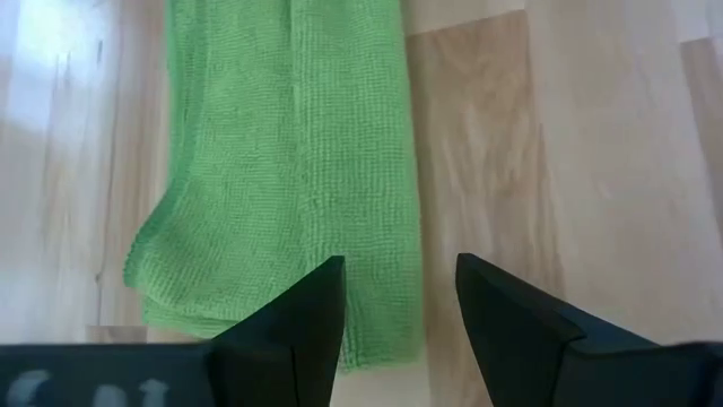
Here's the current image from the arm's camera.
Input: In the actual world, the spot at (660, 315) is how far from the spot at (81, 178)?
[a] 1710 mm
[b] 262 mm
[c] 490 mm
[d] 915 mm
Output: b
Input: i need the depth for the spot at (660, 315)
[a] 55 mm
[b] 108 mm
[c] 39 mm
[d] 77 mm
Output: b
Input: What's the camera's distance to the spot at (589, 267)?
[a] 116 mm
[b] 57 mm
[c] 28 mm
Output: a
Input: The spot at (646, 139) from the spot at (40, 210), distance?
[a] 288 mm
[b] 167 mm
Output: a
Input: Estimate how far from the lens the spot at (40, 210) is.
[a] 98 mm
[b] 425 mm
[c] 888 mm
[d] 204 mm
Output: d
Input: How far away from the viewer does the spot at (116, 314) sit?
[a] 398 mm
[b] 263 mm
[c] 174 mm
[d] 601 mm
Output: c
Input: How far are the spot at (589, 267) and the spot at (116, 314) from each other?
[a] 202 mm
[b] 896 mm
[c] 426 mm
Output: a
